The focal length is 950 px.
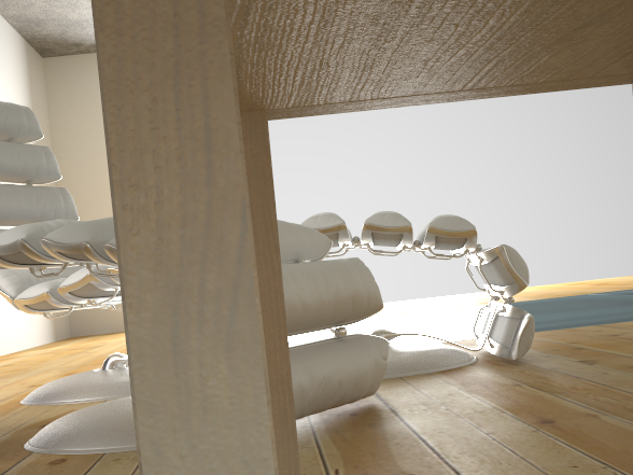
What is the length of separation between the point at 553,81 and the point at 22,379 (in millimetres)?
3368

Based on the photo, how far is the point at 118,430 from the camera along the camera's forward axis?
1.72 m

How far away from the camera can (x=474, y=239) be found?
239 cm

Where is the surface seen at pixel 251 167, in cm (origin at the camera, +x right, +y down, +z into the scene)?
(-5, -5, 68)

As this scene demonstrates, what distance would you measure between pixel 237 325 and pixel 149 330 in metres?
0.03

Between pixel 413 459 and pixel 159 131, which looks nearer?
pixel 159 131

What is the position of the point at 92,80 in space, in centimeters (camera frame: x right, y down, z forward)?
(-196, -137, 833)

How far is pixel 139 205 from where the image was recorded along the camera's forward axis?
0.91ft

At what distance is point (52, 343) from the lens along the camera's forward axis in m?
7.35

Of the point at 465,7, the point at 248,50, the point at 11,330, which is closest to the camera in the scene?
the point at 465,7

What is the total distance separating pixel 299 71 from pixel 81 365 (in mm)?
3822

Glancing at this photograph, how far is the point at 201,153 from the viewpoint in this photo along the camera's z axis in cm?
28

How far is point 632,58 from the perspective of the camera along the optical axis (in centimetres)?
65

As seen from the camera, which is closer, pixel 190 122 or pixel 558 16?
pixel 190 122

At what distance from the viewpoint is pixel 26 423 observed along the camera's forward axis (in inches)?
88.1

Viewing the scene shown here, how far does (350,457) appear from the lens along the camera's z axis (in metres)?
1.40

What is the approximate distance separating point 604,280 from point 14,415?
637cm

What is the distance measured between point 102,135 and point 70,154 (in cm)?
33

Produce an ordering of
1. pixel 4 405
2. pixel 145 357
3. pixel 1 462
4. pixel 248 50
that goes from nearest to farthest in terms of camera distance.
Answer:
1. pixel 145 357
2. pixel 248 50
3. pixel 1 462
4. pixel 4 405

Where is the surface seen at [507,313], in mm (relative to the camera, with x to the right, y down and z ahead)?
(483, 194, 2425)

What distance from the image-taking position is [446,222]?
239 cm

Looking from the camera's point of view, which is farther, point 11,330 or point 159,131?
point 11,330

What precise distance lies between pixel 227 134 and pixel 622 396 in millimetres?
1552
